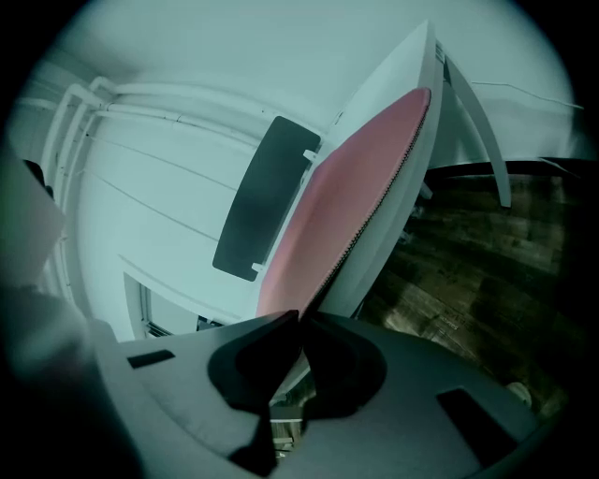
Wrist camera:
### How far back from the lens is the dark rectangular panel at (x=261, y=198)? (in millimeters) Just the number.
601

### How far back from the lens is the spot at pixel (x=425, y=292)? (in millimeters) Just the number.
573

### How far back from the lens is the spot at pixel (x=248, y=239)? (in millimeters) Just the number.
635

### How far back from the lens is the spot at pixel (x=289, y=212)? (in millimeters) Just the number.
636

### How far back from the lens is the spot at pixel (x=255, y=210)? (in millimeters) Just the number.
609

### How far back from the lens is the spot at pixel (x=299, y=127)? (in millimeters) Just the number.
551

